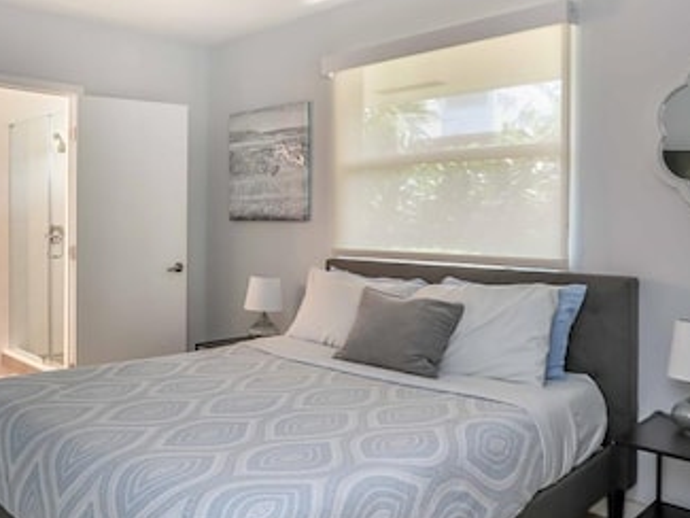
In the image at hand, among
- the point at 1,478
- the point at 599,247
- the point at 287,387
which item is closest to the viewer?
the point at 1,478

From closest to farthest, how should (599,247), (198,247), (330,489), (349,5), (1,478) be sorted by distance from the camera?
1. (330,489)
2. (1,478)
3. (599,247)
4. (349,5)
5. (198,247)

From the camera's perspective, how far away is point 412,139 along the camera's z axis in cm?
379

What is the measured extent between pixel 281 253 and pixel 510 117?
180 centimetres

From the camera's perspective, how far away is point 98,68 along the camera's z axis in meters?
4.43

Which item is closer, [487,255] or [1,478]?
[1,478]

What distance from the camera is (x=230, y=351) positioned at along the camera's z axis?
10.7 ft

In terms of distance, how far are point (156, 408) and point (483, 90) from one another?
2286 mm

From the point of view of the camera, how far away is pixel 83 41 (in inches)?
171

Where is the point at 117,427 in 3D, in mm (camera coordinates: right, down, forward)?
(-670, 496, 1925)

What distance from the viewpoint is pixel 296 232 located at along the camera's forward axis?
4.45 m

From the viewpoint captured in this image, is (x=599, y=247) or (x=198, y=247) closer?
(x=599, y=247)

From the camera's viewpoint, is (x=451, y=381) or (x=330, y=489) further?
(x=451, y=381)

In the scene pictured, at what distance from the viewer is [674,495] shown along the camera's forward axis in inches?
116

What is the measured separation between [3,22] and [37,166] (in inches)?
69.9

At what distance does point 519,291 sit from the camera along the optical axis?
9.81 feet

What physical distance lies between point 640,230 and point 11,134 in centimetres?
505

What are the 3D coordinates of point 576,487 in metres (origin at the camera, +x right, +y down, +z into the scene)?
(0.85, 0.86, 2.60)

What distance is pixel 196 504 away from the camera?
146 centimetres

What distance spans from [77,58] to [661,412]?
12.6 feet

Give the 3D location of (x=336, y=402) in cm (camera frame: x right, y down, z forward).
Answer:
(-4, 50, 235)

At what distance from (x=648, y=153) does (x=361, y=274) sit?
5.18 ft

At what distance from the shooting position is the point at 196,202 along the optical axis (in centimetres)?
508
